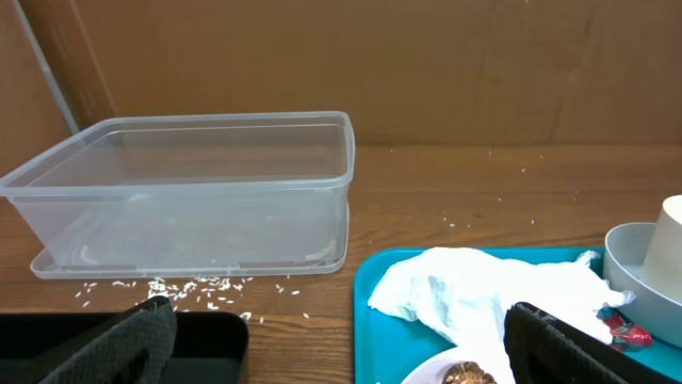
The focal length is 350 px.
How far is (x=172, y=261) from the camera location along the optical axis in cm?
33.8

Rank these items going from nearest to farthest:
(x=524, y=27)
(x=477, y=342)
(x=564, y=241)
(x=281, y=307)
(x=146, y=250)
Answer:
(x=477, y=342), (x=281, y=307), (x=146, y=250), (x=564, y=241), (x=524, y=27)

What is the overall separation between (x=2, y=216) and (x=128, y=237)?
0.268 m

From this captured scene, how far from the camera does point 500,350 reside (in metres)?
0.243

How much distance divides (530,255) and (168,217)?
0.343 meters

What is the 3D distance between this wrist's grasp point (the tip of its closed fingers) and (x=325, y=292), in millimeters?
232

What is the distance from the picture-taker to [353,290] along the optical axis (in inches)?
12.71

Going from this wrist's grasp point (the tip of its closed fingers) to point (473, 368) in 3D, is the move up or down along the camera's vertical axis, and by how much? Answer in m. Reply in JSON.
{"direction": "down", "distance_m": 0.081}

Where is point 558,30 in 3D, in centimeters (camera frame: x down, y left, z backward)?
(-24.0, -31.9, -50.5)

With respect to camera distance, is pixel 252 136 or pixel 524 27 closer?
pixel 252 136

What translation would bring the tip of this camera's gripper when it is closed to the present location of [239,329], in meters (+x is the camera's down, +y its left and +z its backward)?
(0.064, 0.074, -0.153)

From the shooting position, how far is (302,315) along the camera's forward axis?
298mm

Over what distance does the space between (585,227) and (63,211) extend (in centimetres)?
53.1

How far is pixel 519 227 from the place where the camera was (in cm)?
39.5

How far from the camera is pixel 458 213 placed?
1.391 feet

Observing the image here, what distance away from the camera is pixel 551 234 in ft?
1.258

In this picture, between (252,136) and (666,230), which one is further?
(252,136)

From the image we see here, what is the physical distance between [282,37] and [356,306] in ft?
1.403

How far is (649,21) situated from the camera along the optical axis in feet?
1.626

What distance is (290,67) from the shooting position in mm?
558

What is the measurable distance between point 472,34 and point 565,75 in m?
0.165

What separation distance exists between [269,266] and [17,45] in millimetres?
565

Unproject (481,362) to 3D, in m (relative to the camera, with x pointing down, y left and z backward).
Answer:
(0.114, -0.094, -0.233)

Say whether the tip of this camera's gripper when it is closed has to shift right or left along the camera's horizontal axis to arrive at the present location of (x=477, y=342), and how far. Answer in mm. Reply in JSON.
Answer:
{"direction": "right", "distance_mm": 98}

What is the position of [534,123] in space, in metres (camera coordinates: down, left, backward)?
(-0.118, -0.322, -0.579)

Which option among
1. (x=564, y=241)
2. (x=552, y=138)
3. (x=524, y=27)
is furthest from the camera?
(x=552, y=138)

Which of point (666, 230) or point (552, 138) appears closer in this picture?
point (666, 230)
